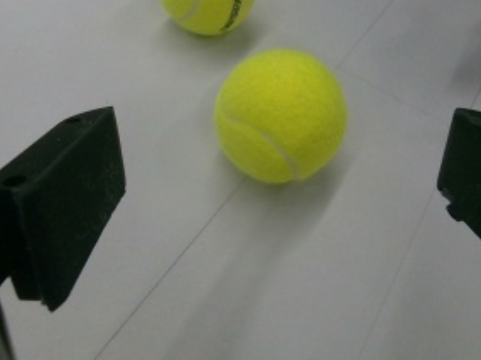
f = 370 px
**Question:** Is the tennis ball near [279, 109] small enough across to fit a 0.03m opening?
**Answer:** No

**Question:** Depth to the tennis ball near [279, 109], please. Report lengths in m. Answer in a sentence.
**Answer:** The distance from the camera to the tennis ball near [279, 109] is 0.157m.

